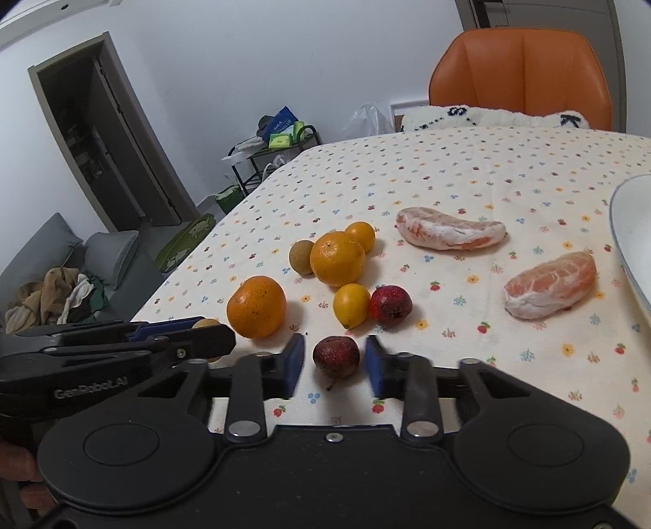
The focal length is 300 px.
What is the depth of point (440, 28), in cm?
109.7
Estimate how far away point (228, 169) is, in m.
2.04
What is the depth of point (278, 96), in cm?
172.9
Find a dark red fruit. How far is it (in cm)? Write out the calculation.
Pixel: (336, 356)
Edge pixels: (318, 368), (359, 348)
Span in the image = √((359 - 318)² + (368 - 348)²) = 46 px
Physical span ≈ 2.5 cm
Distance = focal length · physical span / span in the image = 300 · 2.5 / 46 = 16.3 cm
